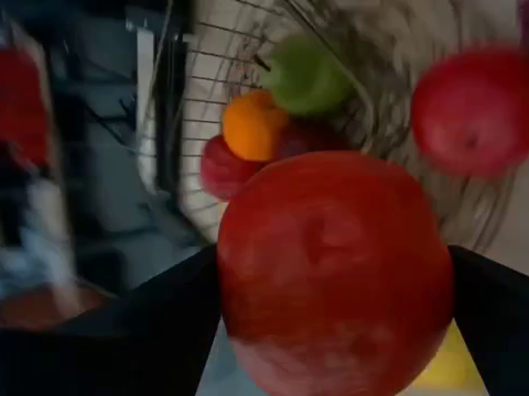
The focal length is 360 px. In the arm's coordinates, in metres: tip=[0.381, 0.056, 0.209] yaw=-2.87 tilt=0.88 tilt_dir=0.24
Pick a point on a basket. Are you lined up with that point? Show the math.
Basket: pixel (241, 26)
Where the gripper would land, going straight down: (341, 263)
Error right in the image ≈ -0.357 m
Error up in the image ≈ 0.119 m
Image right, in the arm's axes = (cos(yaw), sin(yaw)) = (cos(-2.87), sin(-2.87)) = (-0.963, -0.268)
Image up, in the arm's axes = (-sin(yaw), cos(yaw)) = (0.268, -0.963)
Move = error right · image right + error up · image up = -0.357 · (-0.963, -0.268) + 0.119 · (0.268, -0.963) = (0.376, -0.019) m
Target = tip + move = (0.381, 0.056) + (0.376, -0.019) = (0.757, 0.037) m
Length of the move = √(0.376² + (-0.019)²) = 0.376 m
Lined up (within 0.02 m)? 0.376 ≥ 0.02, so no
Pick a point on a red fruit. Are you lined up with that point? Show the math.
Red fruit: pixel (334, 260)
Where the gripper would land, going straight down: (341, 263)
Error right in the image ≈ 0.018 m
Error up in the image ≈ 0.016 m
Image right, in the arm's axes = (cos(yaw), sin(yaw)) = (cos(-2.87), sin(-2.87)) = (-0.963, -0.268)
Image up, in the arm's axes = (-sin(yaw), cos(yaw)) = (0.268, -0.963)
Move = error right · image right + error up · image up = 0.018 · (-0.963, -0.268) + 0.016 · (0.268, -0.963) = (-0.013, -0.020) m
Target = tip + move = (0.381, 0.056) + (-0.013, -0.020) = (0.368, 0.036) m
Length of the move = √((-0.013)² + (-0.020)²) = 0.024 m
Lined up (within 0.02 m)? 0.024 ≥ 0.02, so no
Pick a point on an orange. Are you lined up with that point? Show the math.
Orange: pixel (256, 121)
Where the gripper would land, going straight down: (341, 263)
Error right in the image ≈ -0.235 m
Error up in the image ≈ 0.017 m
Image right, in the arm's axes = (cos(yaw), sin(yaw)) = (cos(-2.87), sin(-2.87)) = (-0.963, -0.268)
Image up, in the arm's axes = (-sin(yaw), cos(yaw)) = (0.268, -0.963)
Move = error right · image right + error up · image up = -0.235 · (-0.963, -0.268) + 0.017 · (0.268, -0.963) = (0.231, 0.047) m
Target = tip + move = (0.381, 0.056) + (0.231, 0.047) = (0.612, 0.103) m
Length of the move = √(0.231² + 0.047²) = 0.236 m
Lined up (within 0.02 m)? 0.236 ≥ 0.02, so no
